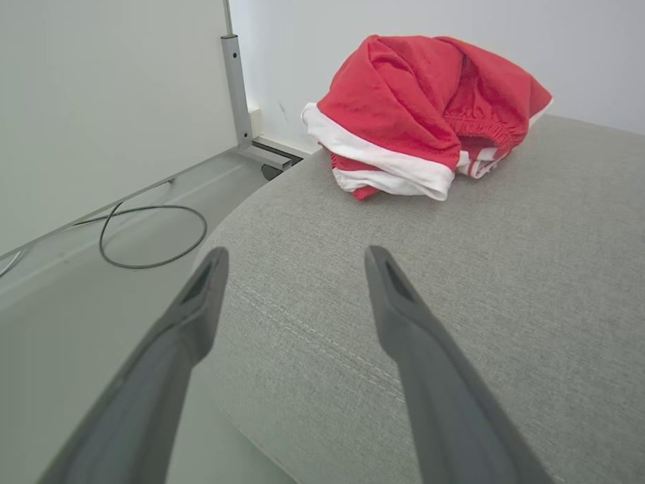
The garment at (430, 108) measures 158 mm across.
